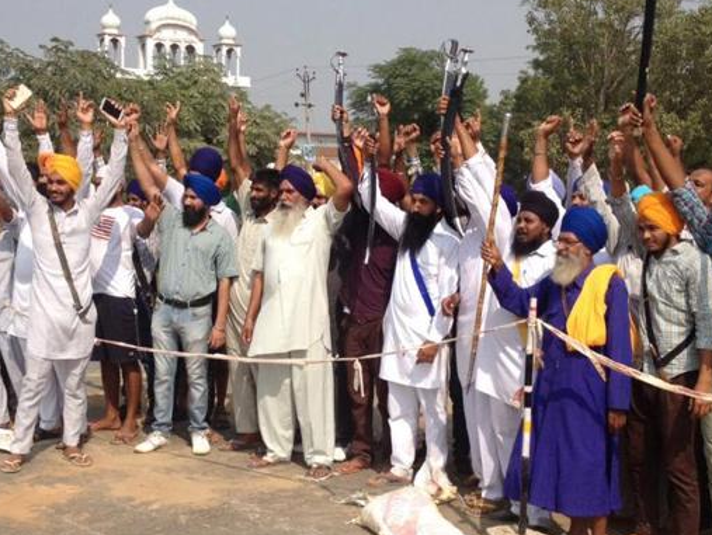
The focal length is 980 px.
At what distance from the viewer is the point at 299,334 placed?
6785 mm

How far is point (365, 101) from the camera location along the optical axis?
1640 inches

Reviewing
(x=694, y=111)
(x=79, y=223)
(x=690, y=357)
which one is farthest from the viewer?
(x=694, y=111)

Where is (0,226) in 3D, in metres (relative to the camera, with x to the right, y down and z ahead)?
(-2.65, -0.30, 7.24)

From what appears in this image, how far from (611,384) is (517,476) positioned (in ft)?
2.51

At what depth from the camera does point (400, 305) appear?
251 inches

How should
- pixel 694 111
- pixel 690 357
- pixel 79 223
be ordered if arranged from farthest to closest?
pixel 694 111
pixel 79 223
pixel 690 357

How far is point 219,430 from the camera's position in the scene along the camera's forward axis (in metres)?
7.95

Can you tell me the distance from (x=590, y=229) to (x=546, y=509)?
1.45 metres

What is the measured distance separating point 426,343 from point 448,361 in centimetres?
40

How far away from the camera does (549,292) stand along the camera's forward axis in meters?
5.28

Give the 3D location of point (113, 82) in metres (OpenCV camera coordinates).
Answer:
(-7.05, -5.38, 28.14)

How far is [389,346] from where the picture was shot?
6456mm

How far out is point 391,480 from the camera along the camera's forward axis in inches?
255

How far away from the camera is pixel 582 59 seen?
24.3 meters

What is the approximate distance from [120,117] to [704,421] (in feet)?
13.9

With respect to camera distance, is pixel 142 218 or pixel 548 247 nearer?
pixel 548 247

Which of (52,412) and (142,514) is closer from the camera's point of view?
(142,514)

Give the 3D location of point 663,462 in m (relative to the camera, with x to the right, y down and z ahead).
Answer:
(1.68, 1.07, 5.37)

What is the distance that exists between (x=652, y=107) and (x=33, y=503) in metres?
4.39

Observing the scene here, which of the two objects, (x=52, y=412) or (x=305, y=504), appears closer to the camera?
(x=305, y=504)

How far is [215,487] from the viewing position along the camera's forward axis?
6.35m

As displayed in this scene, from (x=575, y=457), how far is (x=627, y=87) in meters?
21.3
